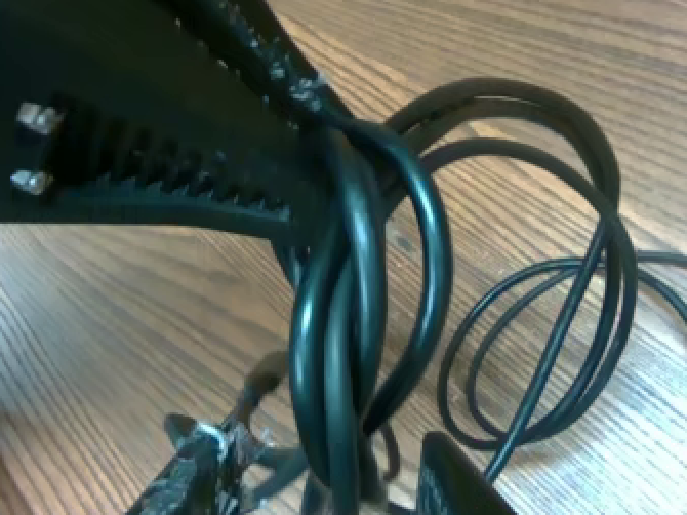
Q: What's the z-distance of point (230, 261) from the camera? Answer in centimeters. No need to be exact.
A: 41 centimeters.
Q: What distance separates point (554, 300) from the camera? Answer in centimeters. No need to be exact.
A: 34 centimeters.
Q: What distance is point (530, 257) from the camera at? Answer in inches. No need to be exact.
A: 14 inches.
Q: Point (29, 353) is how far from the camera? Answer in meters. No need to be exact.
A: 0.44 meters.
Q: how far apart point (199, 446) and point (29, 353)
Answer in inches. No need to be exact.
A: 16 inches.
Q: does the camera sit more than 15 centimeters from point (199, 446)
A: No.
